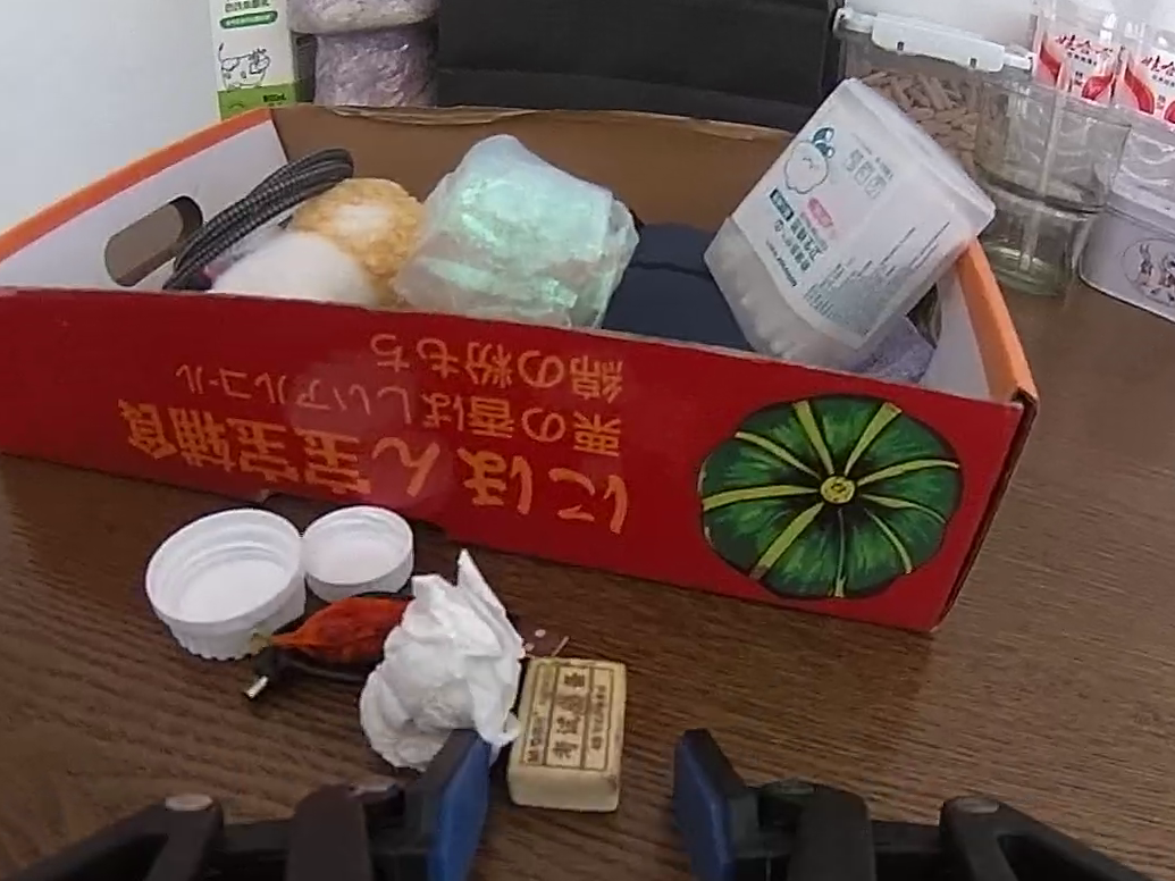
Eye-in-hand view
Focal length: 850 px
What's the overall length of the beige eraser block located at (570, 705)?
~2.9 cm.
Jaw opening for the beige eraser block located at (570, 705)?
~1.9 cm.
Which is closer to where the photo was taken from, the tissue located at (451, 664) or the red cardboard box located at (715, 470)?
The tissue.
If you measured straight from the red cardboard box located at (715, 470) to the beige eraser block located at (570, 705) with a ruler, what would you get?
~6.4 cm.
